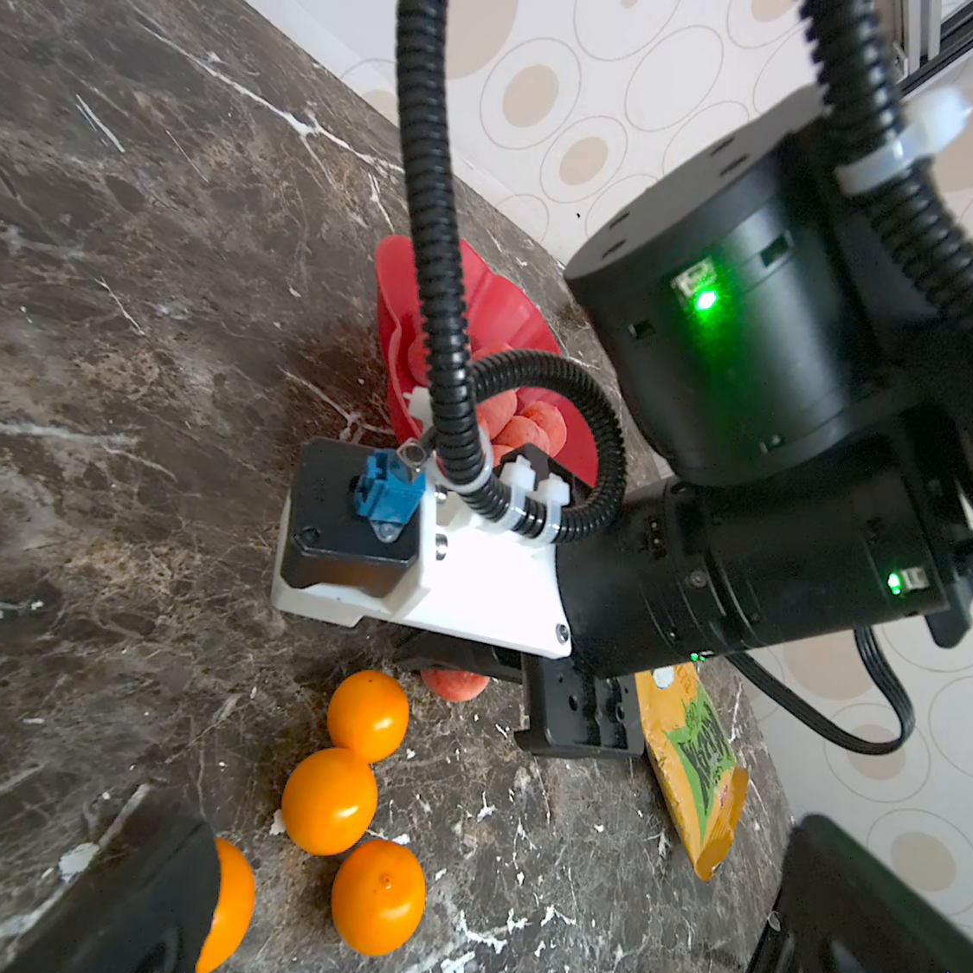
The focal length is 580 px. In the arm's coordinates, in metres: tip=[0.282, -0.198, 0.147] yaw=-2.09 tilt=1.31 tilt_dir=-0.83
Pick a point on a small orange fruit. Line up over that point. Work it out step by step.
Small orange fruit: at (328, 806)
Spot straight below the gripper: (121, 927)
Error right in the image: about 0.045 m
Error up in the image: about 0.035 m
Image right, in the arm's axes = (cos(yaw), sin(yaw)) = (cos(-2.09), sin(-2.09)) = (-0.496, -0.868)
Image up, in the arm's axes = (-sin(yaw), cos(yaw)) = (0.868, -0.496)
Move = error right * image right + error up * image up = 0.045 * (-0.496, -0.868) + 0.035 * (0.868, -0.496) = (0.008, -0.056) m
Target = tip + move = (0.282, -0.198) + (0.008, -0.056) = (0.290, -0.254) m
Length of the move = sqrt(0.008^2 + (-0.056)^2) = 0.057 m
Lined up before moving (within 0.02 m)? 0.057 >= 0.02, so no
